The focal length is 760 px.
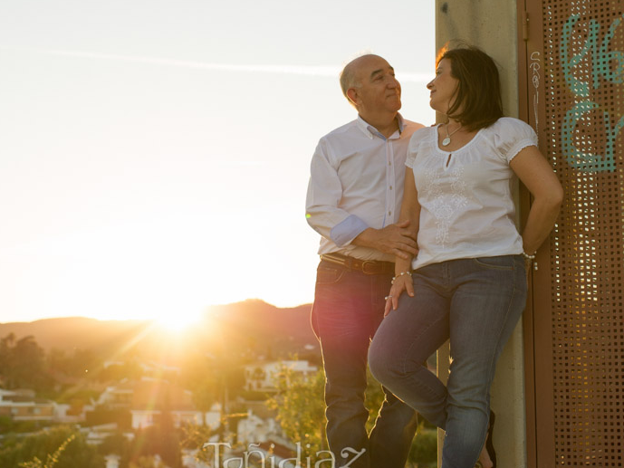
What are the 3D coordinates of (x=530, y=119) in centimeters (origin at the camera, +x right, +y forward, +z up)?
(94, 332, 49)

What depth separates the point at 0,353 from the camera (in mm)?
72486

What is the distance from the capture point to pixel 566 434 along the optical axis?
10.3 feet

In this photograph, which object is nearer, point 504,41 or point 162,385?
point 504,41

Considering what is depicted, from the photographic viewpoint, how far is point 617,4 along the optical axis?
3.26 metres

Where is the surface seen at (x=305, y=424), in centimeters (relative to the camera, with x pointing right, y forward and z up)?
(-16, 1869, -468)

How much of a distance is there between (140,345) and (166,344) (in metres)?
2.05

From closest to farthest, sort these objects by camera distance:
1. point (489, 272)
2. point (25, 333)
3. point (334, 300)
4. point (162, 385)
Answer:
point (489, 272)
point (334, 300)
point (162, 385)
point (25, 333)

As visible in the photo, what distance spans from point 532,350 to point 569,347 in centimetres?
15

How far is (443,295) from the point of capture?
2.85 metres

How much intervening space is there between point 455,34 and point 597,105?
72 cm

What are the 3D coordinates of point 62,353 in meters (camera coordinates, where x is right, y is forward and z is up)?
(-23.29, 69.91, -11.14)

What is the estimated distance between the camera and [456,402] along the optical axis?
9.08 ft

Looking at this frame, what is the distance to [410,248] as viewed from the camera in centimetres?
301

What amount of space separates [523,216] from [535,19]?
0.89 m

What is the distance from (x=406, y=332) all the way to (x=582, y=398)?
0.86m

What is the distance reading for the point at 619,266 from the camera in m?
3.13

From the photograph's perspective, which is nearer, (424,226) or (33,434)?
(424,226)

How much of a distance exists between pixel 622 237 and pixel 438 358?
0.92 metres

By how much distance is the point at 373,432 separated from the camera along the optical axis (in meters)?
3.44

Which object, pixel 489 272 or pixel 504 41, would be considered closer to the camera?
pixel 489 272

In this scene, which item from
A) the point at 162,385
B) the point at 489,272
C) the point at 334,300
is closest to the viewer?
the point at 489,272

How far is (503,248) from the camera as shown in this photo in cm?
280
